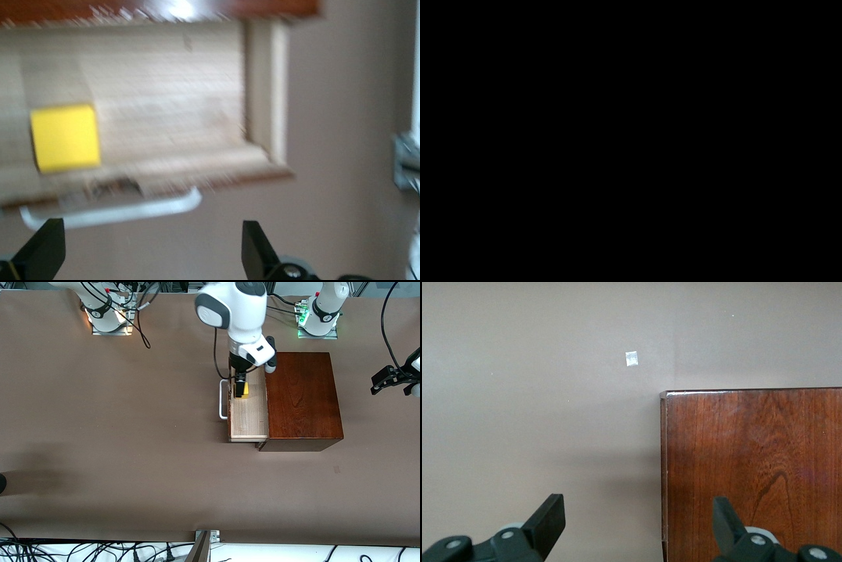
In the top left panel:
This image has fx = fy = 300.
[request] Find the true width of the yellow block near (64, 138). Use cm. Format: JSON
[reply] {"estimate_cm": 5.6}
